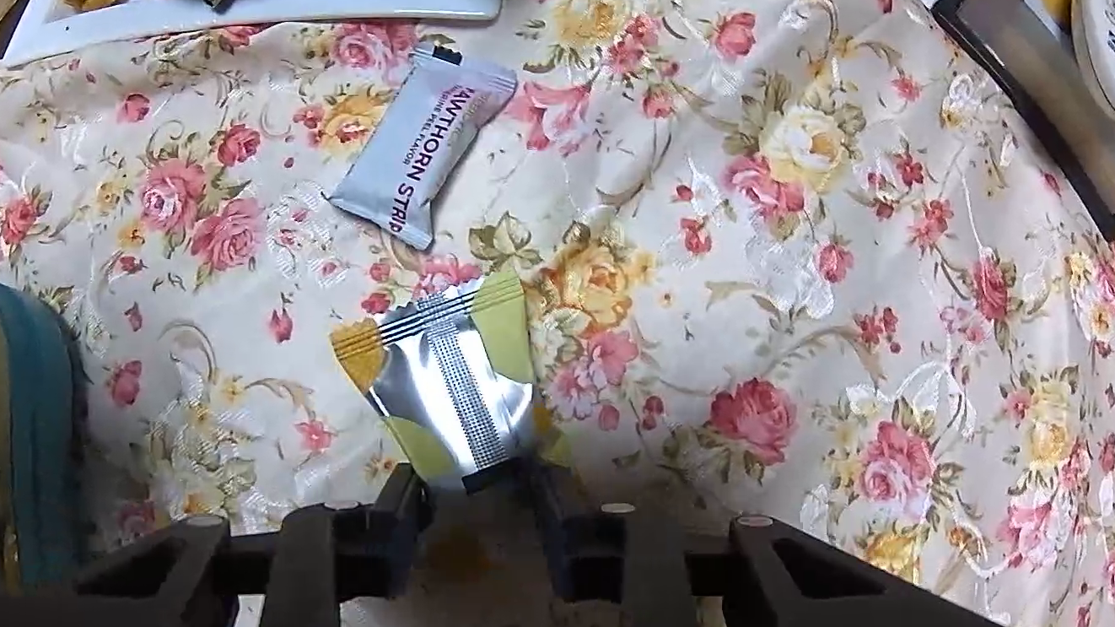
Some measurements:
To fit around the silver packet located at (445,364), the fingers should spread 3.7 cm.
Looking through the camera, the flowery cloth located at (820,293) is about 16.3 cm away.
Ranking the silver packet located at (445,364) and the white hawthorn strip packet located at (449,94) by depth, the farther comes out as the white hawthorn strip packet.
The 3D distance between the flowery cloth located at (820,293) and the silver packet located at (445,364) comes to 10.9 cm.
